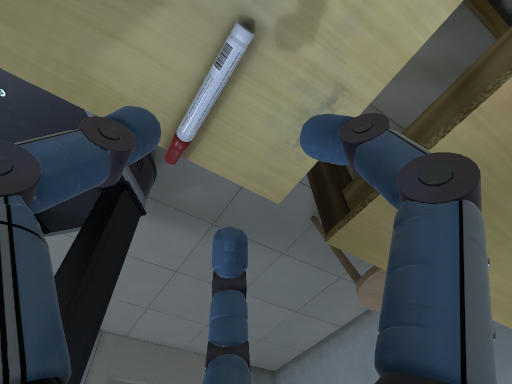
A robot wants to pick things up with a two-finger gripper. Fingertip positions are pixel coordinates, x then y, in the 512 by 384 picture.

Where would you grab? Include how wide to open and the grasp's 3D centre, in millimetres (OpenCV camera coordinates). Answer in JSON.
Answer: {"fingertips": [[183, 89], [222, 111]], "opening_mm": 39, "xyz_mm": [-48, -83, 280]}

